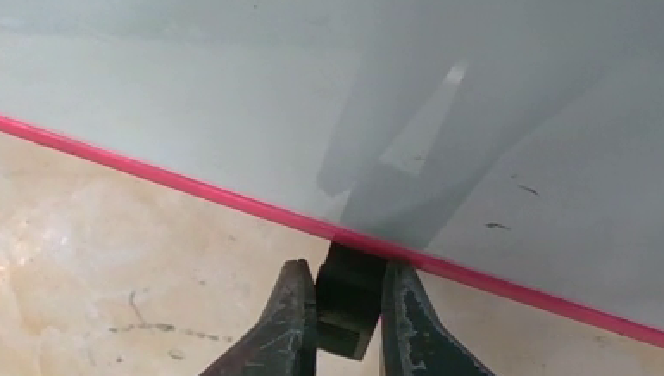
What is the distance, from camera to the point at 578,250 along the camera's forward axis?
0.15 m

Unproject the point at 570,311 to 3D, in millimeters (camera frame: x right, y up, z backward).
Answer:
(53, -28, -164)

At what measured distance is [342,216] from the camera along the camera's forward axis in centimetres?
16.4

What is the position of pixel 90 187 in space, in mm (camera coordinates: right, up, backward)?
(-58, 0, -185)

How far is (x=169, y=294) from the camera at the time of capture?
188 millimetres

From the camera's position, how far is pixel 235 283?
0.18 metres

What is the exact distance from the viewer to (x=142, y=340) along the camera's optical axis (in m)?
0.19

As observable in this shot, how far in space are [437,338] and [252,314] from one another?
90 mm

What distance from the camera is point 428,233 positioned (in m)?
0.16

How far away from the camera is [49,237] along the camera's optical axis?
0.627 ft

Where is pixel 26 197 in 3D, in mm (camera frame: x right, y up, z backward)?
(-75, -2, -189)

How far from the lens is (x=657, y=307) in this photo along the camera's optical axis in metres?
0.16

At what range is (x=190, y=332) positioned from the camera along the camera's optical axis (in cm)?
19.0

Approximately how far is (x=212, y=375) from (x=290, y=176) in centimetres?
7.7

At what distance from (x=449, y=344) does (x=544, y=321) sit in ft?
0.25
